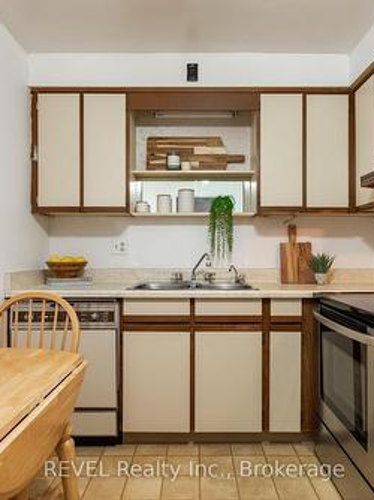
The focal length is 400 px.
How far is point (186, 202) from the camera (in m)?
2.879
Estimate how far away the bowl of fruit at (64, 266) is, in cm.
274.3
